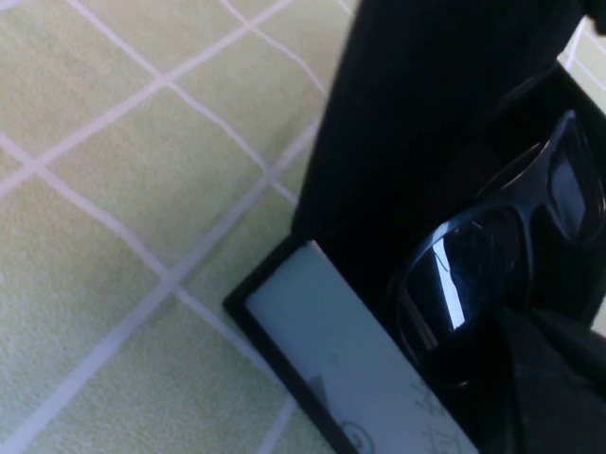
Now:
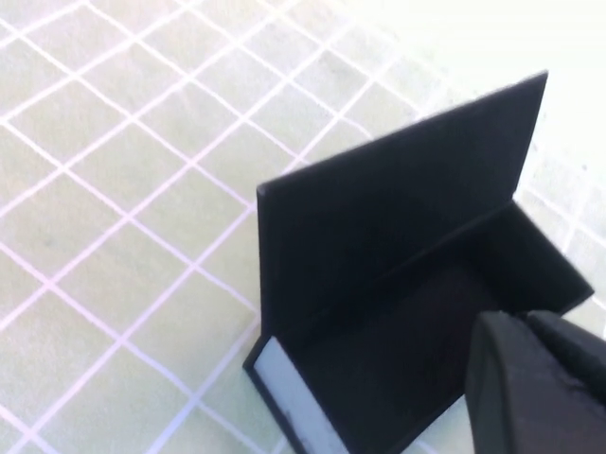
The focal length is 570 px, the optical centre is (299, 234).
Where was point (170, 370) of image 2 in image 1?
[126, 231]
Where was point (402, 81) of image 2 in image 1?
out of view
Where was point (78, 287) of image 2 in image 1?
out of view
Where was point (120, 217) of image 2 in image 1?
out of view
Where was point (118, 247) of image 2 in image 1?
[34, 23]
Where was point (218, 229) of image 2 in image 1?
[201, 39]
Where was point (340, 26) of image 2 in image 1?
out of view
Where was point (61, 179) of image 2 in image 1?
out of view
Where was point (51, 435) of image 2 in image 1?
out of view
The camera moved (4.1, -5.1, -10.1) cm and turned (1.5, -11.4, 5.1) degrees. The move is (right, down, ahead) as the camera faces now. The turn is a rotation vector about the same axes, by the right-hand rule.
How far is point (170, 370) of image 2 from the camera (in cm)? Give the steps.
Match in image 1: (126, 231)
Lens distortion: small
Corrected for the turn = (126, 231) rotated by (-1.5, 11.4, -5.1) degrees = (245, 256)
Shift in y = 256 - 370 = -114 px
Pixels from centre = 256 - 234 = 22 px
Depth = (focal length * move down - pixels from centre * move ahead) / shift = (570 * (-5.1) - 22 * (-10.1)) / (-114) = (-2907 - (-222.2)) / (-114) = -2684.8 / (-114) = 23.6 cm
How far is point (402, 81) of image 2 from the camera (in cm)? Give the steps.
Match in image 1: out of view, so can't triangulate
Depth by eye ≈ 37.4 cm
